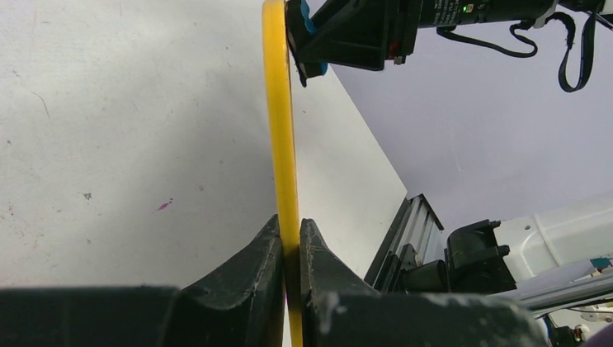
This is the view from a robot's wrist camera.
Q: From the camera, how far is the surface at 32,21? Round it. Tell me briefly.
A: 10 in or so.
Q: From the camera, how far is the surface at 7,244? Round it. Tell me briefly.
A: 7 in or so.
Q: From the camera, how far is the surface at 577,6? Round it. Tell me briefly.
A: 11 in or so.
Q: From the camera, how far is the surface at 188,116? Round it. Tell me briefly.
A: 13 in or so.
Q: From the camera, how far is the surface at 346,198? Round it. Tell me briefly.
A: 20 in or so.
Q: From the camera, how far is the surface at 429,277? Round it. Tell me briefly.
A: 19 in or so.
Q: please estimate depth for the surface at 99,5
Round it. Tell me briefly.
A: I'd say 13 in.
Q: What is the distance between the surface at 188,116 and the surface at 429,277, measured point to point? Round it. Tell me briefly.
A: About 14 in, straight-line.
